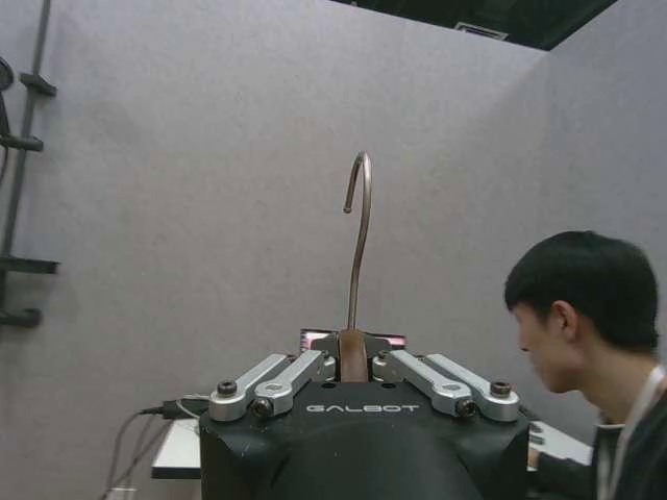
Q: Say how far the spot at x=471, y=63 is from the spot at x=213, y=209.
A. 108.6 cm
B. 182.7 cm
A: A. 108.6 cm
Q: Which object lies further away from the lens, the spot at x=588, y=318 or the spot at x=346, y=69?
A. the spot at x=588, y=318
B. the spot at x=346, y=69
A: B. the spot at x=346, y=69
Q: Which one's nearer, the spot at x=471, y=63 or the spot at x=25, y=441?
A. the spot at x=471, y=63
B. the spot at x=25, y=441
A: B. the spot at x=25, y=441
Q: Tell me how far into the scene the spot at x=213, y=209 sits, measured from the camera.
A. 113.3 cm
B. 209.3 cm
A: A. 113.3 cm
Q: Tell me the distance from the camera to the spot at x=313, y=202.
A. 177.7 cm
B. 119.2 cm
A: B. 119.2 cm
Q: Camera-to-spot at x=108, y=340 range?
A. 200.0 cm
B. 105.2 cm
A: B. 105.2 cm
